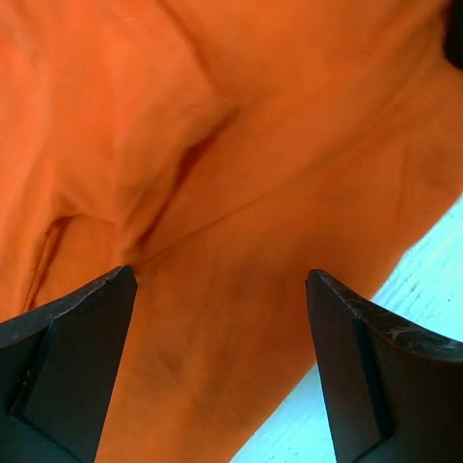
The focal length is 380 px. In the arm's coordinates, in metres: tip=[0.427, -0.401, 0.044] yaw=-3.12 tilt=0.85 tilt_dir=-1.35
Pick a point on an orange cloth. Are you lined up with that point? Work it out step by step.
Orange cloth: pixel (231, 147)
Where the gripper would land if lowered straight down: (226, 272)
Offset right in the picture ≈ 0.004 m
Offset up in the picture ≈ 0.051 m
Picture right, in the arm's axes = (cos(yaw), sin(yaw)) = (cos(-3.12), sin(-3.12)) = (-1.000, -0.022)
Picture up, in the arm's axes = (-sin(yaw), cos(yaw)) = (0.022, -1.000)
Move = offset right × picture right + offset up × picture up = 0.004 × (-1.000, -0.022) + 0.051 × (0.022, -1.000) = (-0.003, -0.051) m
Target = tip + move = (0.427, -0.401) + (-0.003, -0.051) = (0.424, -0.452) m
Length of the move = √((-0.003)² + (-0.051)²) = 0.051 m
Lined up (within 0.02 m)? 0.051 ≥ 0.02, so no
